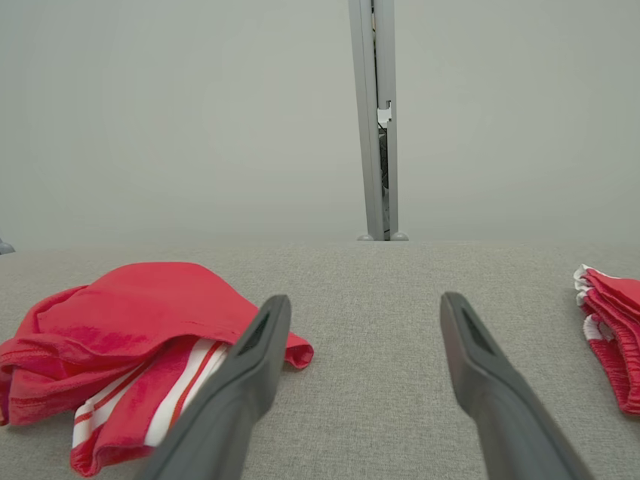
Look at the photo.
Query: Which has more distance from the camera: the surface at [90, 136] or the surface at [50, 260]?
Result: the surface at [90, 136]
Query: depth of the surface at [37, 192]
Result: 942 millimetres
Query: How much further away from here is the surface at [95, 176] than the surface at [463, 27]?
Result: 285 millimetres
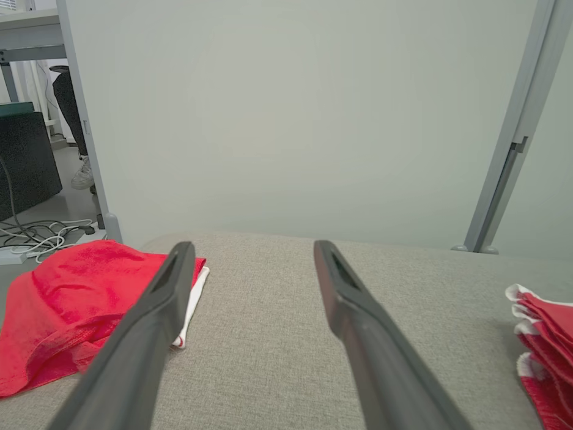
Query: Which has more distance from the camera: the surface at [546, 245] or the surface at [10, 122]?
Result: the surface at [10, 122]
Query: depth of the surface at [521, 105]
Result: 635 millimetres
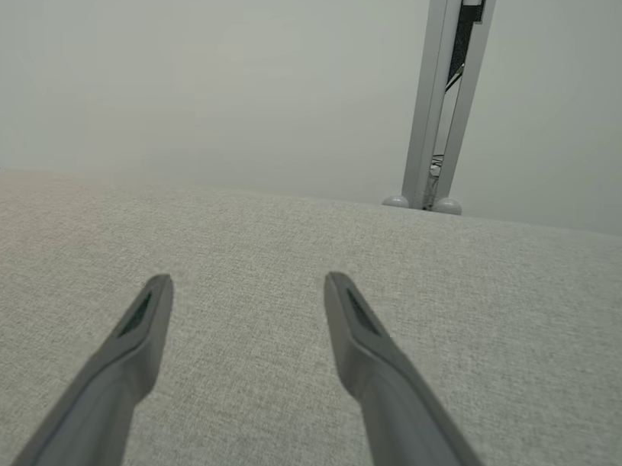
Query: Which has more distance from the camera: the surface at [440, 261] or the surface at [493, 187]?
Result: the surface at [493, 187]
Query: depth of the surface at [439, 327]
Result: 193 millimetres
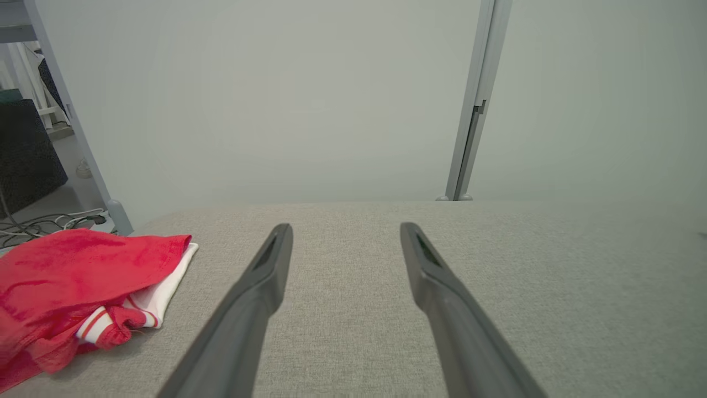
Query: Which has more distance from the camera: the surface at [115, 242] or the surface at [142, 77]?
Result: the surface at [142, 77]
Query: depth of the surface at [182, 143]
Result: 688 millimetres
